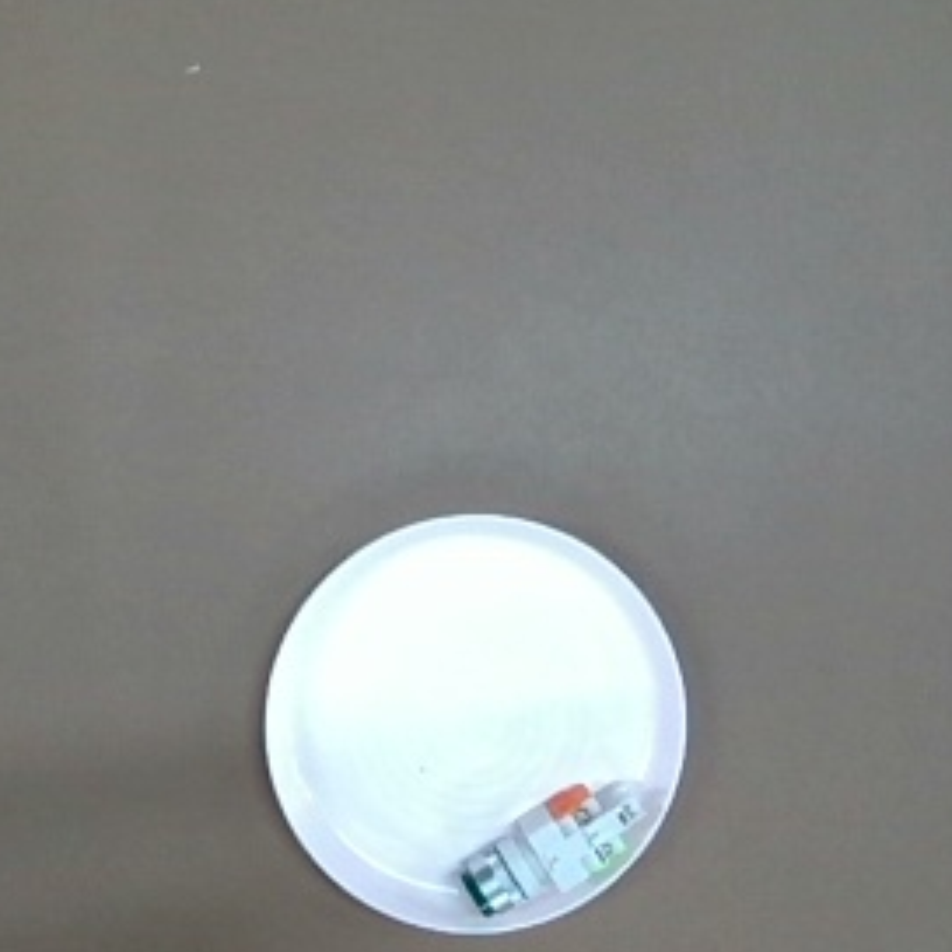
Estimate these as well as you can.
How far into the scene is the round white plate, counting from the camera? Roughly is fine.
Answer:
Approx. 608 millimeters
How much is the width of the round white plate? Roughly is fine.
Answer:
Approx. 186 millimeters
